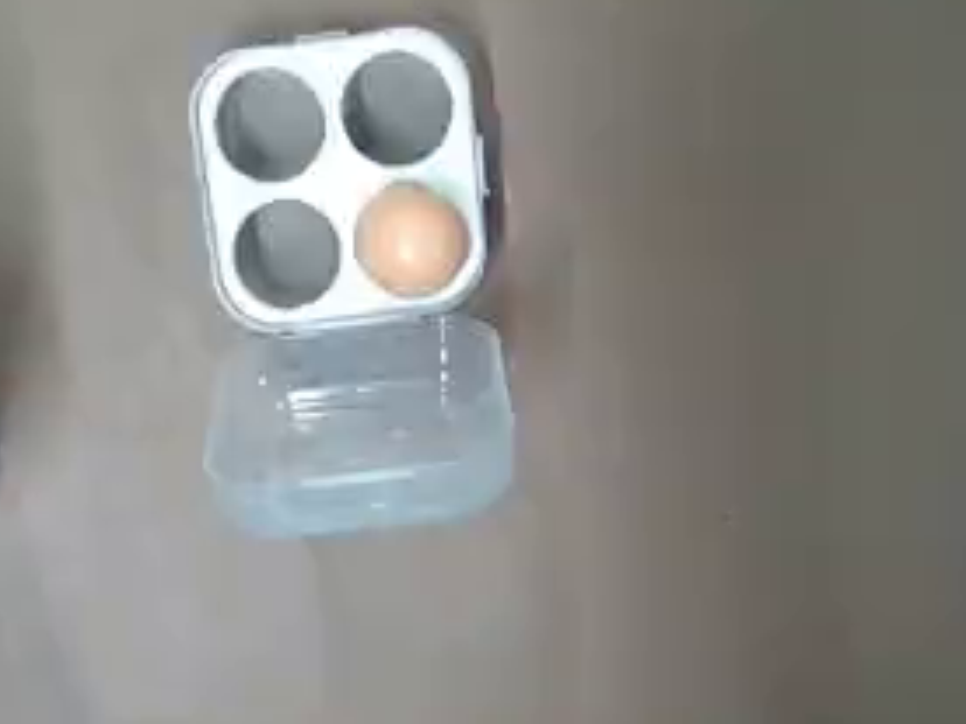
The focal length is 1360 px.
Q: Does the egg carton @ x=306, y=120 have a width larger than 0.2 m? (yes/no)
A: no
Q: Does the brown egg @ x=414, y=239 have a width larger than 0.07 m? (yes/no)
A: no
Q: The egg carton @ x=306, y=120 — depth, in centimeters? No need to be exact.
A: roughly 50 cm
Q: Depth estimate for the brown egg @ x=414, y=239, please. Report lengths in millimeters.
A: roughly 479 mm
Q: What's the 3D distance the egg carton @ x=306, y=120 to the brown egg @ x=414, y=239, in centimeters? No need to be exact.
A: roughly 7 cm
